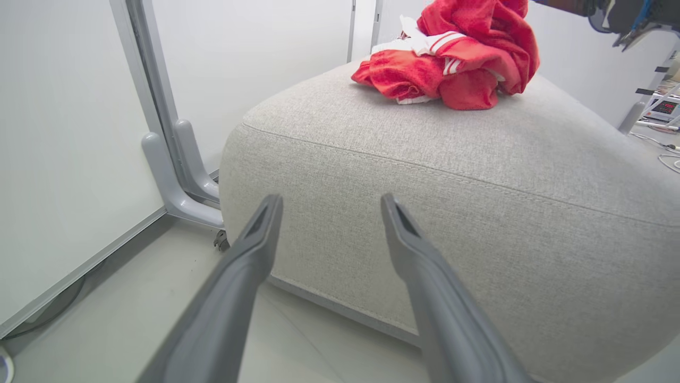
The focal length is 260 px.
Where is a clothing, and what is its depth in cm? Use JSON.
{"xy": [456, 58], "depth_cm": 27.5}
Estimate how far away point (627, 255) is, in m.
0.20
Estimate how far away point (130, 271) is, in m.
0.51
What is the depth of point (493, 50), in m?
0.28
